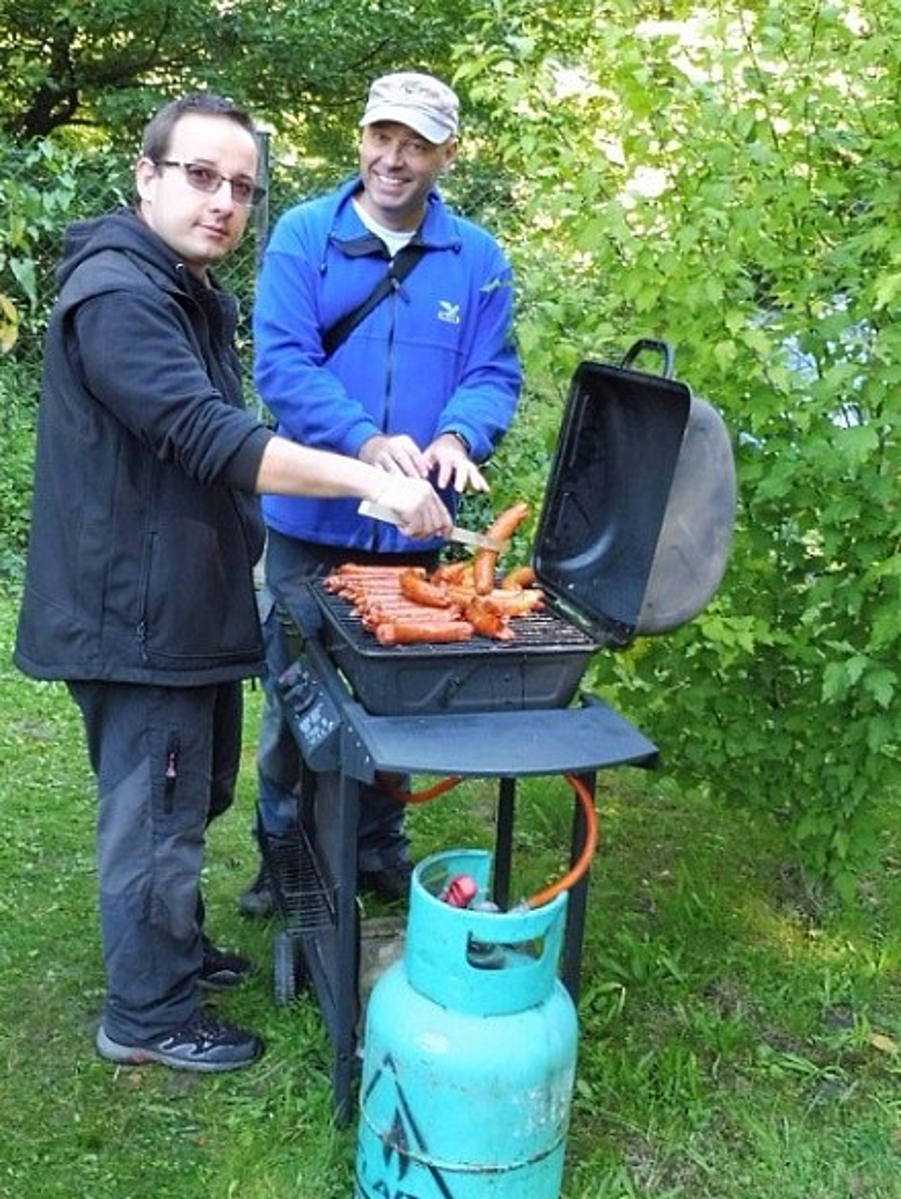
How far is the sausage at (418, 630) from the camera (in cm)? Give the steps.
Edges: (374, 633), (473, 628)
Physical size ~ 18.5 cm
Size in pixels = sqrt((473 - 374)**2 + (633 - 628)**2) = 99 px
Focal length ~ 1270 px
Distance = focal length * physical size / size in pixels = 1270 * 18.5 / 99 = 237.3 cm
